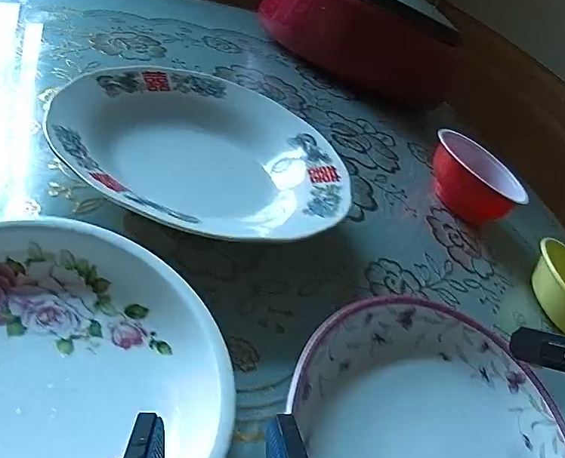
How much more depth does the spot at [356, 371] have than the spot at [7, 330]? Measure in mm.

64 mm

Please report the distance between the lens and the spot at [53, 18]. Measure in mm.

476 mm

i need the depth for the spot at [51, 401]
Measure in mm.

155 mm

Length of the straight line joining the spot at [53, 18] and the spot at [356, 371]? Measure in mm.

519 mm

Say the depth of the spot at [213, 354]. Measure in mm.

177 mm

